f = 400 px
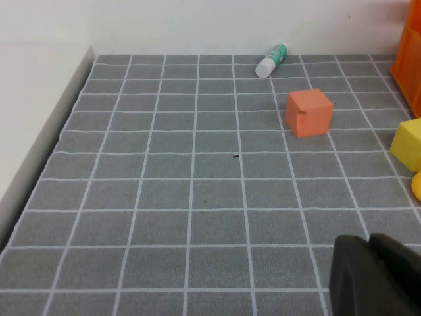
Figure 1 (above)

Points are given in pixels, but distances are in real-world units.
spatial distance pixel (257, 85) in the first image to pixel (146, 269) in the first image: 30.1 cm
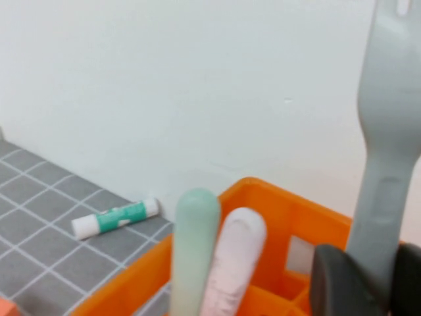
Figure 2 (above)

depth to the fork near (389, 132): 10.5 cm
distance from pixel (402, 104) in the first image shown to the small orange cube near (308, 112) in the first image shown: 14.3 cm
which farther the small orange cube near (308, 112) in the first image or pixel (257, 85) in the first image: pixel (257, 85) in the first image
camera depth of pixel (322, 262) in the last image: 10.3 cm
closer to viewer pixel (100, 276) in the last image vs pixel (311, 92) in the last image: pixel (311, 92) in the last image
